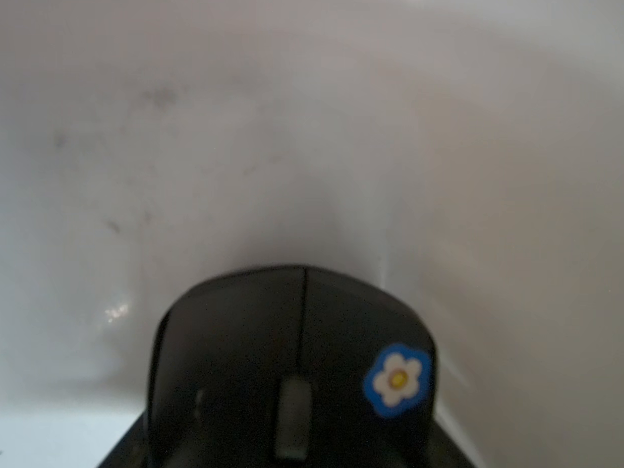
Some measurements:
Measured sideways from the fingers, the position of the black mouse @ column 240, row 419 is 0.008 meters to the left.
